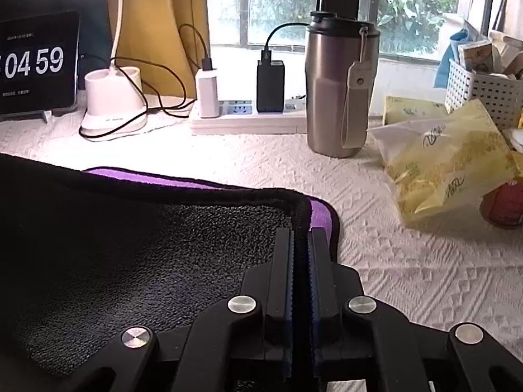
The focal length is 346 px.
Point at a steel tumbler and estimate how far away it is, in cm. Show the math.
Pixel: (338, 85)
Edge pixels: (306, 83), (373, 88)
Span in pixels = √((373 - 306)² + (88 - 83)²) = 67 px
Real span ≈ 8.0 cm
Depth = focal length · real span / span in pixels = 346 · 8.0 / 67 = 41.3 cm
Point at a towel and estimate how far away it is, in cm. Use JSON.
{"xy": [107, 238], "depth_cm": 15.4}
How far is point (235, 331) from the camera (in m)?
0.070
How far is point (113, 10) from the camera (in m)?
0.465
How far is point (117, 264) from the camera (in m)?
0.146
